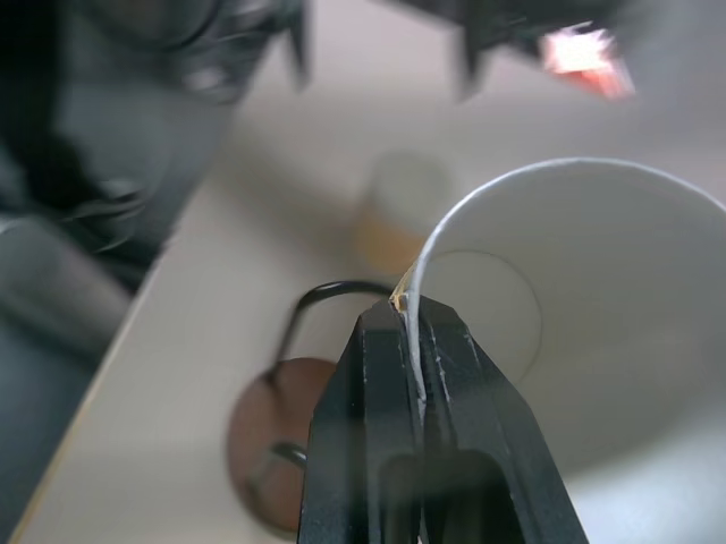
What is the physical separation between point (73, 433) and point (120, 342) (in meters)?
0.058

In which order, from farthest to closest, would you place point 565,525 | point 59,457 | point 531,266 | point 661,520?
point 59,457
point 531,266
point 661,520
point 565,525

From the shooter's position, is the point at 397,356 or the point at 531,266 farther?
the point at 531,266

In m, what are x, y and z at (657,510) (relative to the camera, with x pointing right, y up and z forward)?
(0.068, -0.054, 0.101)

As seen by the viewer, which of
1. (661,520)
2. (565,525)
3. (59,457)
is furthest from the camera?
(59,457)

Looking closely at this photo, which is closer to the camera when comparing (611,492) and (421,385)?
(421,385)

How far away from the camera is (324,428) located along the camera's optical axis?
6.0 centimetres

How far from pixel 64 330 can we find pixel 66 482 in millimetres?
220

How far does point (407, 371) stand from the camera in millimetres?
68

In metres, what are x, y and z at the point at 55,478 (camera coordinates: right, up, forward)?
(-0.162, -0.111, 0.238)

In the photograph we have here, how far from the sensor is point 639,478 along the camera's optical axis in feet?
0.350

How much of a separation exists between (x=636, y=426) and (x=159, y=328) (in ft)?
0.889

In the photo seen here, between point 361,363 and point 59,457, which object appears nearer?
point 361,363

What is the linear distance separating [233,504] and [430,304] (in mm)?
232

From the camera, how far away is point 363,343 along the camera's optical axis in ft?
0.234

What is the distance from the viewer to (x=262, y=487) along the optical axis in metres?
0.260

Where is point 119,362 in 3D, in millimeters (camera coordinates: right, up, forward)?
(-148, -56, 277)

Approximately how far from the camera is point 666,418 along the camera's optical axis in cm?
11.1

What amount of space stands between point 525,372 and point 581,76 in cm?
78.9

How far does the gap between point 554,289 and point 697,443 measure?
5.1 cm

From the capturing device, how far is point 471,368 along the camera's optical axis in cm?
6.6

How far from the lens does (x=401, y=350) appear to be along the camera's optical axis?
7.1 centimetres

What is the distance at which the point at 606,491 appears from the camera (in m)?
0.108
